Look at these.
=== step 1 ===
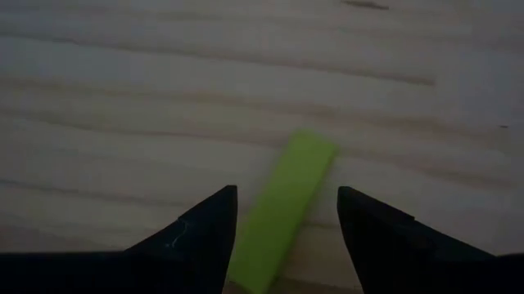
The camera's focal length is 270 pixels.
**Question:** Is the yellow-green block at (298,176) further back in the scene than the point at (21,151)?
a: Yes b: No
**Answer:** b

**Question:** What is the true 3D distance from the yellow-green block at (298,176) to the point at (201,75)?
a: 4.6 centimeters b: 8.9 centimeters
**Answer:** b

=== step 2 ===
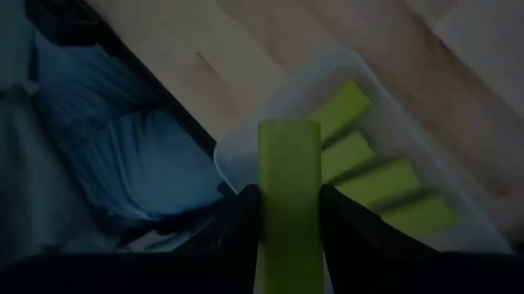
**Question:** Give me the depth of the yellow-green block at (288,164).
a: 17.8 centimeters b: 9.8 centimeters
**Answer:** b

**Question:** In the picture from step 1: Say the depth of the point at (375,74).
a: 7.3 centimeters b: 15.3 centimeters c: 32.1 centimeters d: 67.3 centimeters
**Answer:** b

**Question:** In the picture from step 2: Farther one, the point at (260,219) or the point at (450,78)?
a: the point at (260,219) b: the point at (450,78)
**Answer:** b

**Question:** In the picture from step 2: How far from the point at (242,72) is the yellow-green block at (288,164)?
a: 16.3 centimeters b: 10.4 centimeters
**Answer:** a

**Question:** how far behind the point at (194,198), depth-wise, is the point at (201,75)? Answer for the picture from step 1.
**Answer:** 2.2 centimeters

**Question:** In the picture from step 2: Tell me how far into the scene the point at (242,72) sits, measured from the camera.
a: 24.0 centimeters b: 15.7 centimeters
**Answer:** a

